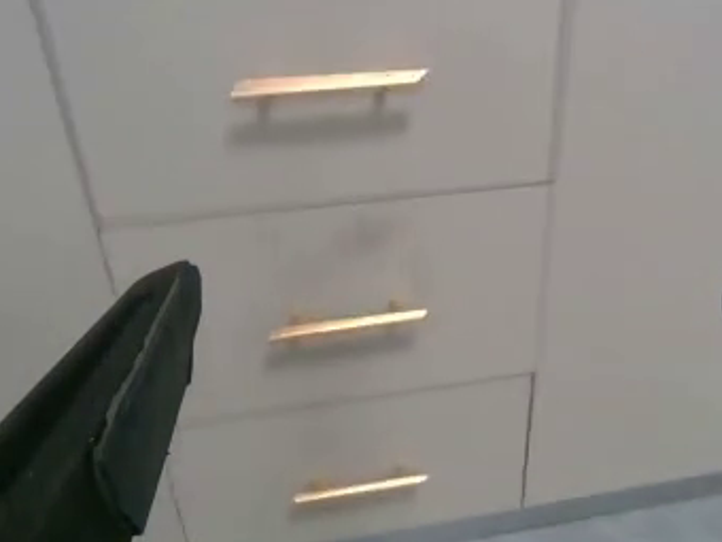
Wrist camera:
- estimated depth of the point at (130, 264): 57.4 centimeters
- estimated depth of the point at (502, 288): 62.9 centimeters
- estimated depth of the point at (141, 9): 48.7 centimeters
- estimated depth of the point at (699, 428): 75.9 centimeters
